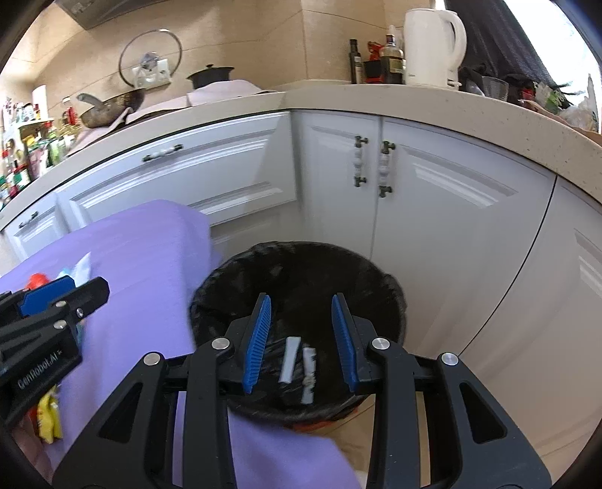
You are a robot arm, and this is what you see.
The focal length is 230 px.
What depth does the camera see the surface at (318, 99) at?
The depth is 500 millimetres.
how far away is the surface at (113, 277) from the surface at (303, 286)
It's about 291 millimetres.
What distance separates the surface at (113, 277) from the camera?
It's 210 millimetres away.
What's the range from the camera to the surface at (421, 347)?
Depth: 500 millimetres.
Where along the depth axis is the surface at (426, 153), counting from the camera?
Somewhere near 335 millimetres.
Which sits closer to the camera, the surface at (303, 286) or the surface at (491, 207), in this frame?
the surface at (491, 207)
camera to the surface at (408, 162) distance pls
The surface at (408, 162) sits about 380 millimetres away.
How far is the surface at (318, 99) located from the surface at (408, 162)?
That's roughly 286 millimetres.
